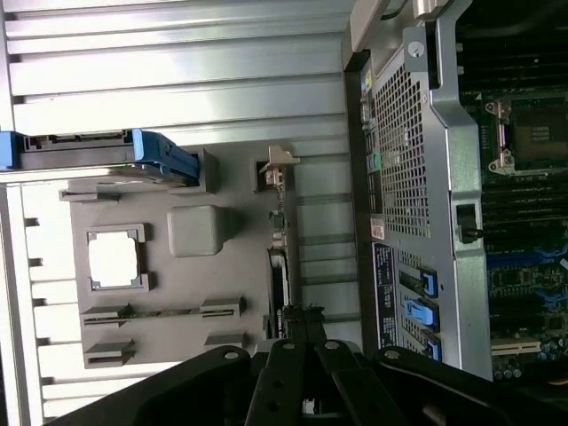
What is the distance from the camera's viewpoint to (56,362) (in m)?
0.349

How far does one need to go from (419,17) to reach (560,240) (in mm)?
271

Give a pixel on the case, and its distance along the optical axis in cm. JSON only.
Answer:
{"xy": [417, 132], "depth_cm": 21.3}

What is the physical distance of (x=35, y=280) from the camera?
1.135 feet

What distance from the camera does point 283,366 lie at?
0.303ft

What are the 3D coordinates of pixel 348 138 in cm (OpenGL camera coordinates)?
(6.1, 7.4, -32.6)

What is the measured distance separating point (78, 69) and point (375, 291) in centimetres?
36.2

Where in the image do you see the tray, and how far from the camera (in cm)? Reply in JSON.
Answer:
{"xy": [240, 266], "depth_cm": 33.9}

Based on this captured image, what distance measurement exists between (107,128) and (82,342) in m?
0.212

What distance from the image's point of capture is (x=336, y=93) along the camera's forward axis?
341 millimetres

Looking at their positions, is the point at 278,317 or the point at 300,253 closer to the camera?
the point at 278,317

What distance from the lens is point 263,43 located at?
0.340 meters

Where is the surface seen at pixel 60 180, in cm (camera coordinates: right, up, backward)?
(-12.5, 2.1, -19.5)

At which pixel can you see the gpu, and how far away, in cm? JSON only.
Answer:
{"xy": [276, 256], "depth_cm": 26.9}

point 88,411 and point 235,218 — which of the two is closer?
point 88,411

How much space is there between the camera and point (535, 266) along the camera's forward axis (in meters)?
0.330

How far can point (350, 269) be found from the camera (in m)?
0.346

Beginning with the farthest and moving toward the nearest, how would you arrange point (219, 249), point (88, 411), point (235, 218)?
point (235, 218)
point (219, 249)
point (88, 411)

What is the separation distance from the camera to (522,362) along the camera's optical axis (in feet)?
1.082

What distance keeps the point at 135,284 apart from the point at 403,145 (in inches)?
10.34
